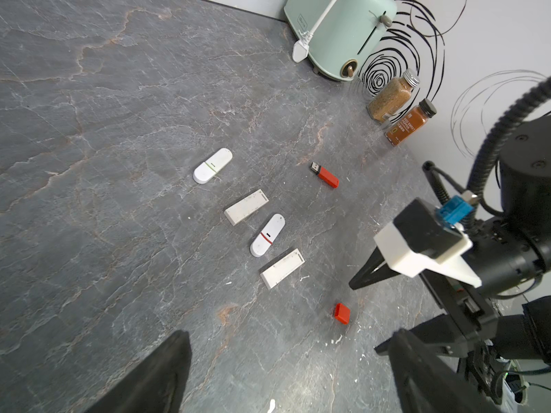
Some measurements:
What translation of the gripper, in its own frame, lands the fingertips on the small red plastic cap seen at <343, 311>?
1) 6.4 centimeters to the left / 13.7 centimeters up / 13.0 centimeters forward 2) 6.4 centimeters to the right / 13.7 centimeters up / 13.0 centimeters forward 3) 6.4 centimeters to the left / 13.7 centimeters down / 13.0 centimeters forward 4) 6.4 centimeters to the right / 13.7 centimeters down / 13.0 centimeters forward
4
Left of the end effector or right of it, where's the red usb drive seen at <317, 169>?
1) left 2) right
2
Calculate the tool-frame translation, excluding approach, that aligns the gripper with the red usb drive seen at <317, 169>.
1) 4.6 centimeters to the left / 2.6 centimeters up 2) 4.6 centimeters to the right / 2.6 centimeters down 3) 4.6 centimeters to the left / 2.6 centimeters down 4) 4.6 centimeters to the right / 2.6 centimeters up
2
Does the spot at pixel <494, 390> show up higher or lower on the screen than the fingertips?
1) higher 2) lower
2
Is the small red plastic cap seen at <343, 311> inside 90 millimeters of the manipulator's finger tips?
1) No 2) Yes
1
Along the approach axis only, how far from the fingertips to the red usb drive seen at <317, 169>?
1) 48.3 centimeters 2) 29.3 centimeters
2
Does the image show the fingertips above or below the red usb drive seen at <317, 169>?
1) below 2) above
1
